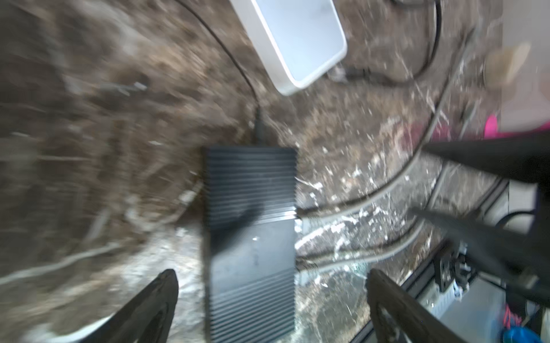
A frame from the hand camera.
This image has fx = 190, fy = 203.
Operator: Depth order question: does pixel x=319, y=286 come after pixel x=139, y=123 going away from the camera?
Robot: yep
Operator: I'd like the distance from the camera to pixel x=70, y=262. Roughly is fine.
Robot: about 11 centimetres
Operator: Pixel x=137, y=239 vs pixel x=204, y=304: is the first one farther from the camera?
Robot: nope
